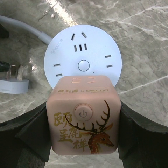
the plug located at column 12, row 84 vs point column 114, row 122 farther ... the plug located at column 12, row 84
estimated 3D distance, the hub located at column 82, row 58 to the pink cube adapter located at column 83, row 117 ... 9.2 centimetres
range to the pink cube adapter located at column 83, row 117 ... 10.3 centimetres
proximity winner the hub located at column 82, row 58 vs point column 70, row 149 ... point column 70, row 149
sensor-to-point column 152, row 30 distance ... 20.0 centimetres
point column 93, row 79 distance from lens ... 13.4 centimetres
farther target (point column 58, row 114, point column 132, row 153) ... point column 58, row 114
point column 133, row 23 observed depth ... 19.6 centimetres
